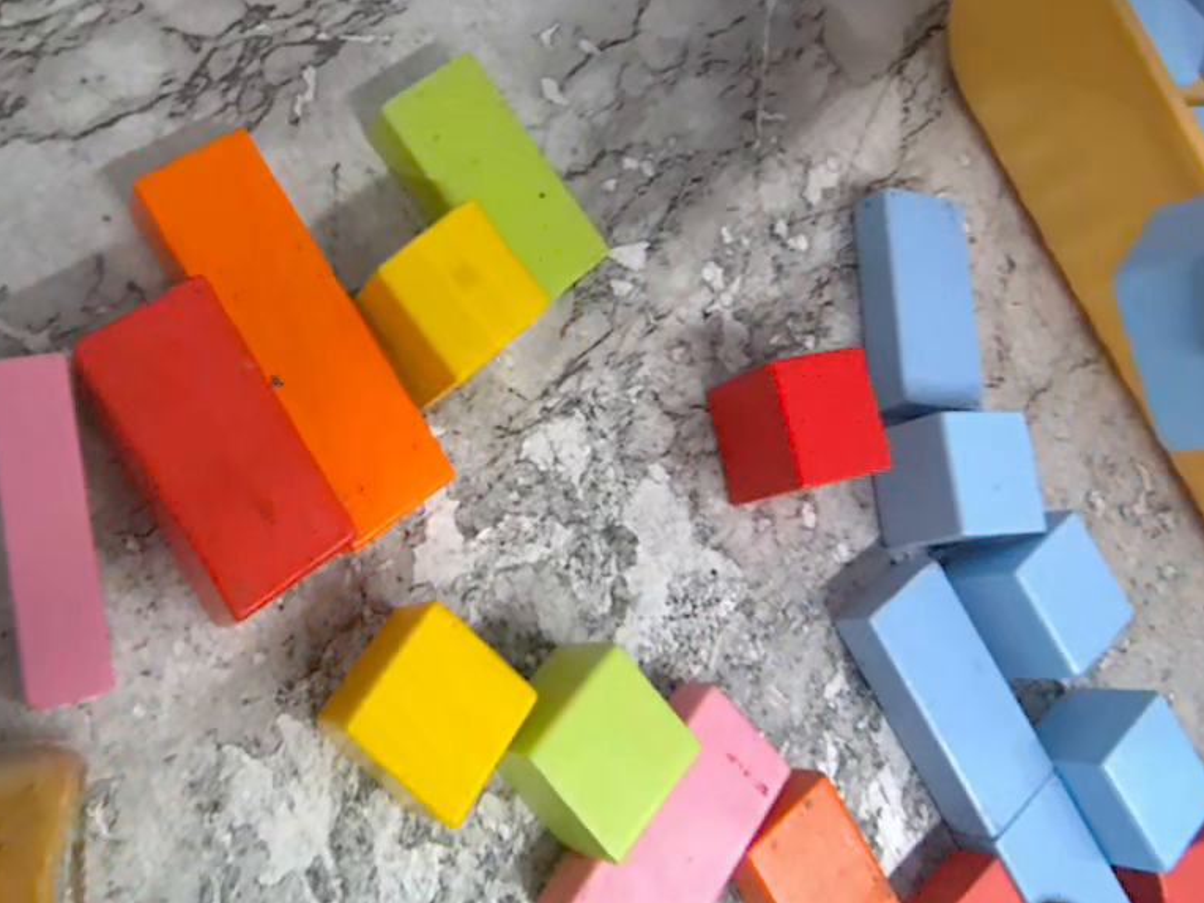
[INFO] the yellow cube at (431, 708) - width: 33 mm
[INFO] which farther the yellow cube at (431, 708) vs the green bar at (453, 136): the green bar
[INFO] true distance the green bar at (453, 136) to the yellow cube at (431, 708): 121 mm
